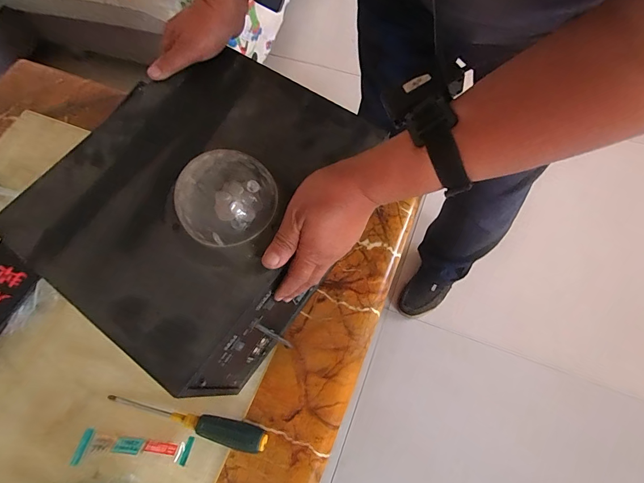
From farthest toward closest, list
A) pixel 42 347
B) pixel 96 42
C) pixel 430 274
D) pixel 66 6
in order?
pixel 96 42 > pixel 66 6 > pixel 430 274 > pixel 42 347

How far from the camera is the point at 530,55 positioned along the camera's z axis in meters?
0.24

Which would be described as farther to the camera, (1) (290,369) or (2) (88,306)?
(1) (290,369)

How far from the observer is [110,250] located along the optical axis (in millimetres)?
360

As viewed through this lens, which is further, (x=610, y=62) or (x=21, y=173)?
(x=21, y=173)

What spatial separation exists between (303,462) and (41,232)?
1.298 ft

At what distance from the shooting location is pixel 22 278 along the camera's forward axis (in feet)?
1.73

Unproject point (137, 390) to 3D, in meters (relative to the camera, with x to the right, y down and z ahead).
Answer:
(-0.252, 0.203, 0.486)

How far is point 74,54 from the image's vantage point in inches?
60.65

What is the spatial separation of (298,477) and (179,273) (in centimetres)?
29.7

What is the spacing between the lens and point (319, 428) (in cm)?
45.3

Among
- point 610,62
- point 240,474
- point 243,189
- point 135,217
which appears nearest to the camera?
point 610,62

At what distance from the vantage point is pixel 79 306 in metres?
0.34

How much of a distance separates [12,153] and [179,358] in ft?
2.11

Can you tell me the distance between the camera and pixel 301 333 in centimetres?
50.4

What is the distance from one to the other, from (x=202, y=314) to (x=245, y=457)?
24.0 centimetres

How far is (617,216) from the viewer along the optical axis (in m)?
1.13

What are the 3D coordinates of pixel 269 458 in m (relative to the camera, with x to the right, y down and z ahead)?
(-0.066, 0.277, 0.447)

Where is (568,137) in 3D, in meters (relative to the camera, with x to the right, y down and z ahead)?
(0.162, -0.068, 0.229)

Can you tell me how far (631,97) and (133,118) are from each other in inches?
18.36

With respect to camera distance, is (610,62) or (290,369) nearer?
(610,62)

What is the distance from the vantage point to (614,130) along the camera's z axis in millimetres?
216

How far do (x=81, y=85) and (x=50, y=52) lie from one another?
105.1 centimetres
